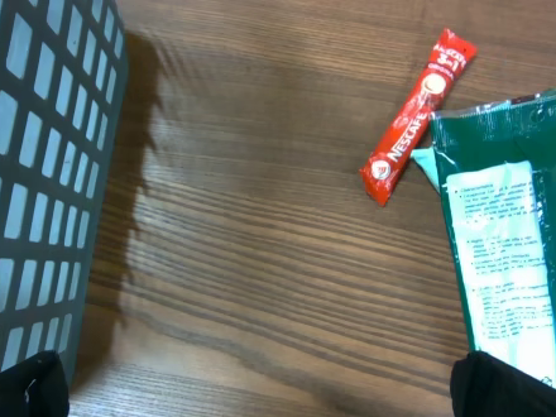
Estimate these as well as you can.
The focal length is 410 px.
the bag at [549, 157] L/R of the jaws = right
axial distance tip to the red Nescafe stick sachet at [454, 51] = 29 centimetres
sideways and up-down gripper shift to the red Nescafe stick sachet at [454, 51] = 16 centimetres to the right, then 6 centimetres up
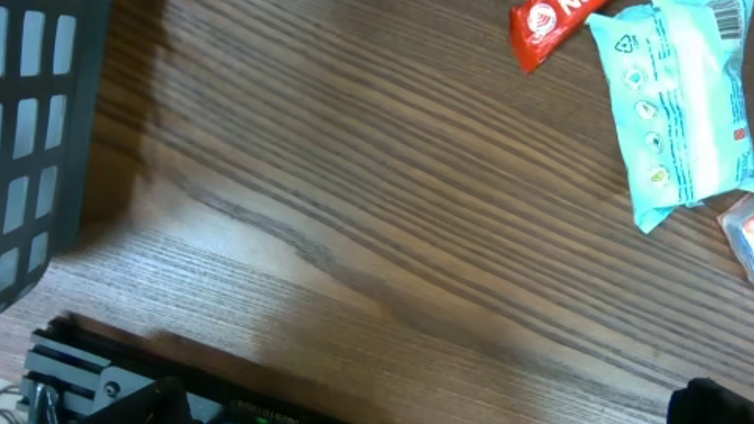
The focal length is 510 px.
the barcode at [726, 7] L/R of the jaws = right
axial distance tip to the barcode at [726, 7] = 20 centimetres
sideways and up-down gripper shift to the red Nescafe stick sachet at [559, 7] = 6 centimetres to the right, then 6 centimetres up
